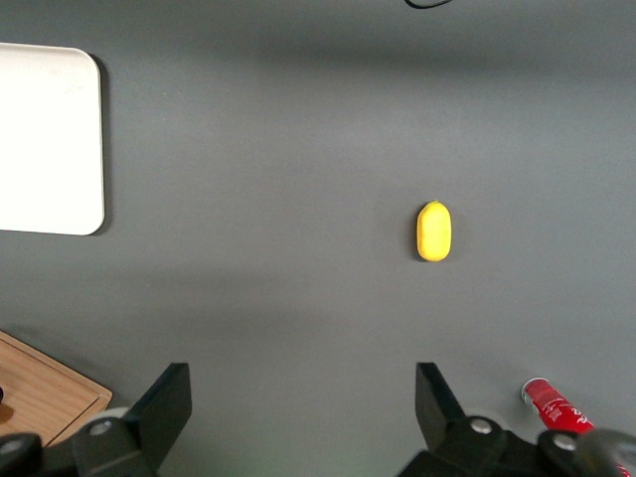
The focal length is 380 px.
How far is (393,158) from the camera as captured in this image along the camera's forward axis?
1.858 feet

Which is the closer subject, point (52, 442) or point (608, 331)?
point (52, 442)

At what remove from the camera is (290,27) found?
0.536 metres

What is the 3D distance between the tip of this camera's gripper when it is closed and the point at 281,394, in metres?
0.521

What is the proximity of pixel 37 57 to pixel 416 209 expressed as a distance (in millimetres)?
591

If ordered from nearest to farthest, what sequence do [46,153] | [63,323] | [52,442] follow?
[52,442] → [46,153] → [63,323]

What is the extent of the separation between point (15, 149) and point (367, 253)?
1.801 ft

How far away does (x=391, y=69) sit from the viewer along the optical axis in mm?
545

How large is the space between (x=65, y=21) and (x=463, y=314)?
729 mm

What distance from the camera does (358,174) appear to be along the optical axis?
570 mm

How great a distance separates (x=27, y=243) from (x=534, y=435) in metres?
0.882

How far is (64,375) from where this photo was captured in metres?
0.606

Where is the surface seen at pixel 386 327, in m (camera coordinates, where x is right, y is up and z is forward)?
(0.101, -0.141, 0.611)

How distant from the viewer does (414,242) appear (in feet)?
1.927

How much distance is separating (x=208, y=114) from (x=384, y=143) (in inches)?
10.25

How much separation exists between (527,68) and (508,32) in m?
0.057

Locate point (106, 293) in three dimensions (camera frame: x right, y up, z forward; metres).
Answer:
(-0.342, -0.087, 0.603)

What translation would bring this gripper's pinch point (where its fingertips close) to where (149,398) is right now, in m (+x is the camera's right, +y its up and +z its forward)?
(-0.043, 0.005, -0.040)

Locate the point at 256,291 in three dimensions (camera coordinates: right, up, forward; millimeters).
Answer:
(-103, -83, 601)

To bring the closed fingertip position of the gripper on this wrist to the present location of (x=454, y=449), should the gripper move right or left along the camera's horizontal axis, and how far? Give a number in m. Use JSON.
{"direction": "right", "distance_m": 0.040}

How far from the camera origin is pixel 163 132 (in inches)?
22.07

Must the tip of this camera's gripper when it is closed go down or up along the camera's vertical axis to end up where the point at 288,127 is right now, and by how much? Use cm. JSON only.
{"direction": "up", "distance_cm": 21.6}

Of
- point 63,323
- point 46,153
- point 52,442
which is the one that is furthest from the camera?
point 63,323

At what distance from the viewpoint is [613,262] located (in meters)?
0.593

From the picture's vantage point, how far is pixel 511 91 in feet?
1.806

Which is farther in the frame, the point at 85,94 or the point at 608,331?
the point at 608,331
